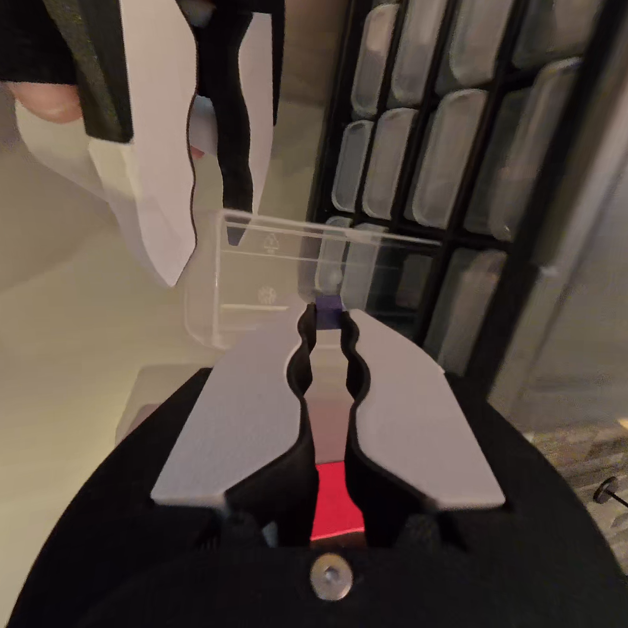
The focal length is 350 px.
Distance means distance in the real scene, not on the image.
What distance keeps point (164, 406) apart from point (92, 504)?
0.02 m

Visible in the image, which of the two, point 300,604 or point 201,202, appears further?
point 201,202

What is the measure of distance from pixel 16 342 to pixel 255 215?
0.709 ft

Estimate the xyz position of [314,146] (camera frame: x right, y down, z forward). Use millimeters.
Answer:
(1, -127, 278)

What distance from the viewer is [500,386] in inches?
4.57

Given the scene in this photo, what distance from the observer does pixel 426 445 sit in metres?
0.07

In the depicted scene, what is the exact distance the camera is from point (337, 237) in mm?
171

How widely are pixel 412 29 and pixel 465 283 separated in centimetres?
14.0

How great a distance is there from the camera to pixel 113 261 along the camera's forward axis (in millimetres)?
256

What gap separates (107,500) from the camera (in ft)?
0.20

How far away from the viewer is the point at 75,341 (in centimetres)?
26.2

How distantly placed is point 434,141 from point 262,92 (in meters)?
0.08

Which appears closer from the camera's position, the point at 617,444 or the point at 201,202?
the point at 201,202

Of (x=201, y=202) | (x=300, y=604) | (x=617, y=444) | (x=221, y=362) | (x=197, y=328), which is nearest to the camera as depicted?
(x=300, y=604)

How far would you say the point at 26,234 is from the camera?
234 millimetres

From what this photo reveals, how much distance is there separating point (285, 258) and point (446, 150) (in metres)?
0.09

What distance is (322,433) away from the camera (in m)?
0.38

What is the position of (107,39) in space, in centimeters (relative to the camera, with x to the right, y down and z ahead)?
(-4.8, -6.4, 8.9)

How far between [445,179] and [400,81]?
0.07m

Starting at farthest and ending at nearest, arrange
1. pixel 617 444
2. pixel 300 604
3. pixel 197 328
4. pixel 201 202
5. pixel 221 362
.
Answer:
pixel 617 444 > pixel 201 202 > pixel 197 328 > pixel 221 362 > pixel 300 604

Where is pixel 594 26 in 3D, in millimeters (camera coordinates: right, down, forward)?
(78, -79, 99)

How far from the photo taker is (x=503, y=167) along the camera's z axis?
13.9 centimetres
